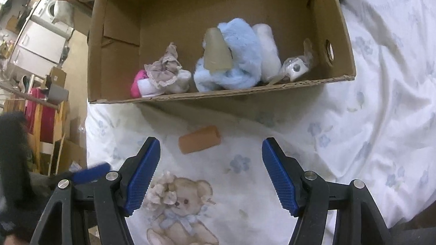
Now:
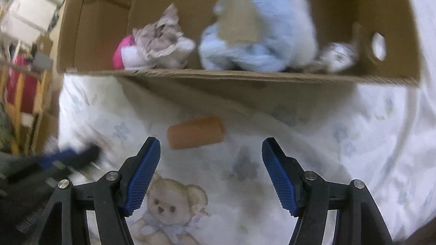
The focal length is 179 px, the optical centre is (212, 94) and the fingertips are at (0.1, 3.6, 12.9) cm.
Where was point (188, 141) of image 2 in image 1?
[194, 146]
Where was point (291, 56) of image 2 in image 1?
[259, 73]
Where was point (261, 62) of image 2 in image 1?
[237, 82]
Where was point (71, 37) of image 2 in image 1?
[96, 74]
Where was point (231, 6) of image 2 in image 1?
[210, 45]
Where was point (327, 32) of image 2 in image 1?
[294, 45]
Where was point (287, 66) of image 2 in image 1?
[258, 80]
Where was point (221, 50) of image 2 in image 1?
[208, 77]
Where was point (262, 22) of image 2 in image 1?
[234, 52]
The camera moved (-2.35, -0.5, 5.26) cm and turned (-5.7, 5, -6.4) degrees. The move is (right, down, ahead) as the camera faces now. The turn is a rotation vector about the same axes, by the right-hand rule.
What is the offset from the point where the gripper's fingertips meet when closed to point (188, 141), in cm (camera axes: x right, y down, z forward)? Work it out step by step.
Match in image 1: (194, 146)
Lens distortion: small
With the camera's turn undone = (194, 146) rotated by (5.7, -5, 6.4) degrees = (174, 125)
Disparity in y = 125 - 141 = -16 px
Pixels from centre = 125 - 94 = 31 px
Depth = (focal length * move down - pixels from centre * move ahead) / disparity = (179 * (-0.5) - 31 * 5.26) / (-16) = (-89.5 - 163.06) / (-16) = -252.56 / (-16) = 15.8 cm
Right of the camera: about -2.1 cm
Down from the camera: about 4.3 cm
From the fingertips = (right, down, depth) - fingertips = (-2.1, 4.3, 15.8) - (0.1, 3.6, 12.9) = (-2.2, 0.7, 2.9) cm
Between the fingers? no
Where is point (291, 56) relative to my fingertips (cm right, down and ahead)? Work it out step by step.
Match in image 1: (259, 73)
Lens distortion: too large to triangulate
Estimated depth: about 12.2 cm
Right of the camera: about 5.9 cm
Down from the camera: about -2.8 cm
From the fingertips = (right, down, depth) - fingertips = (5.9, -2.8, 12.2) - (0.1, 3.6, 12.9) = (5.8, -6.4, -0.7) cm
Between the fingers? no
